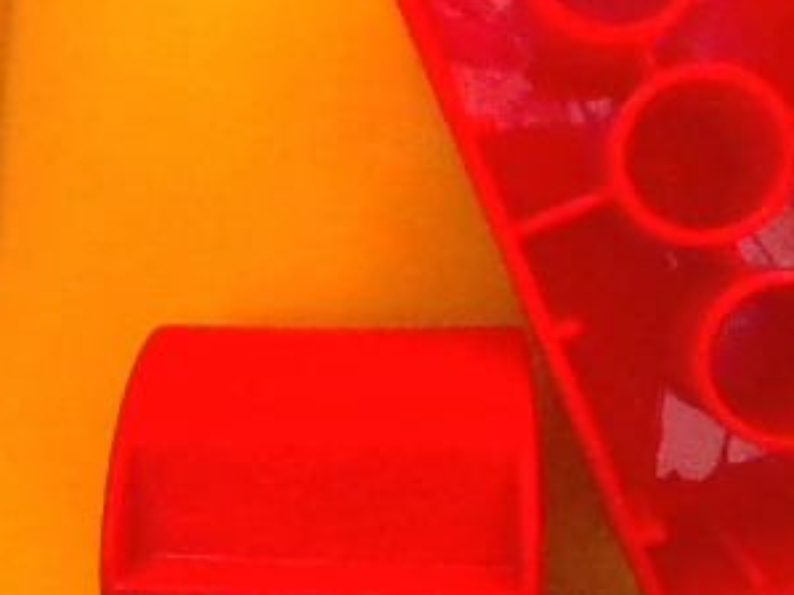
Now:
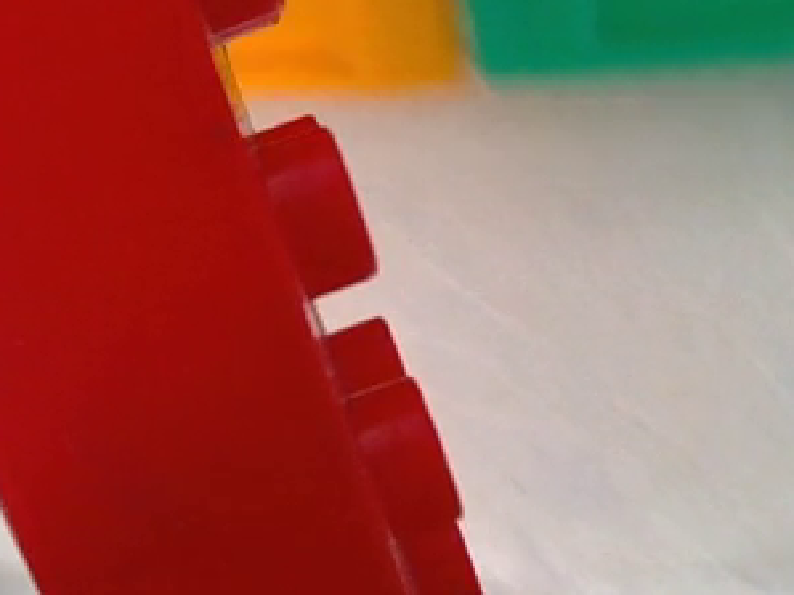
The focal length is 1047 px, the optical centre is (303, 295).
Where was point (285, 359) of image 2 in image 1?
moved
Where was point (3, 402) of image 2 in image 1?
moved
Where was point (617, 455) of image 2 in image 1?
out of view
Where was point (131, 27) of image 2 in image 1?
moved
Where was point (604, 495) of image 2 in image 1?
out of view
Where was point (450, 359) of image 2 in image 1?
out of view
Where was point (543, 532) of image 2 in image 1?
out of view
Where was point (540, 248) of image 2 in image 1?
out of view
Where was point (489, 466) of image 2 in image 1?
out of view
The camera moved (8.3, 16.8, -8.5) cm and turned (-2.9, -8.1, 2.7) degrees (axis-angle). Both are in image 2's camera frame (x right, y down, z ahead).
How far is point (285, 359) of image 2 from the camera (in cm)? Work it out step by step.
Match in image 1: it moved, so can't triangulate
Estimated depth ≈ 5.6 cm
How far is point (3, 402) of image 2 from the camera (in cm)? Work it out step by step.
Match in image 1: it moved, so can't triangulate
Estimated depth ≈ 5.6 cm
